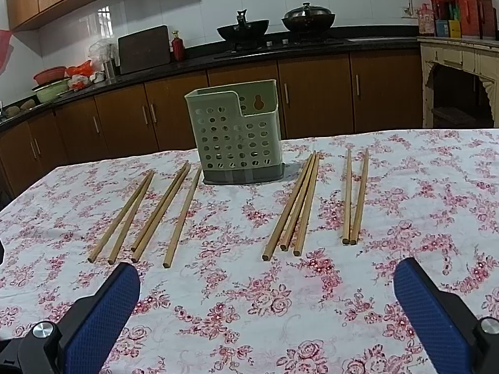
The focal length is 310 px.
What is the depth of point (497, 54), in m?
0.71
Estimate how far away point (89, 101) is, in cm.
165.4
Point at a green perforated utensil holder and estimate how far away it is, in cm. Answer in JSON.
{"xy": [236, 117], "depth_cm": 42.6}
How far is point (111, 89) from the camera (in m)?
1.62
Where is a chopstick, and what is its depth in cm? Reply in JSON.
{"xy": [181, 221], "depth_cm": 38.8}
